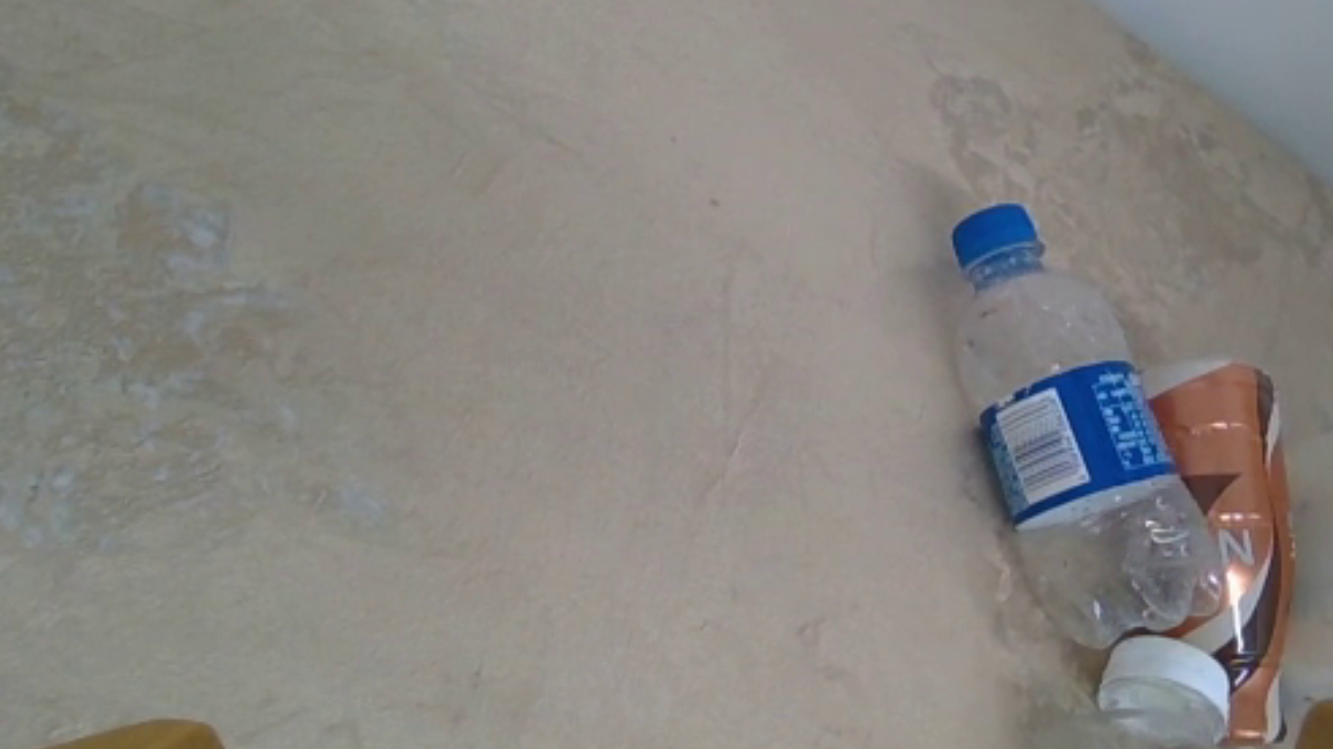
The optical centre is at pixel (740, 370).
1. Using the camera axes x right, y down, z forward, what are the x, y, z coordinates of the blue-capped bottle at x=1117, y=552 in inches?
(4.8, 2.3, 13.4)
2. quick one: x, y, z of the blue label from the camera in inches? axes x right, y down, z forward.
(4.3, 0.8, 13.6)
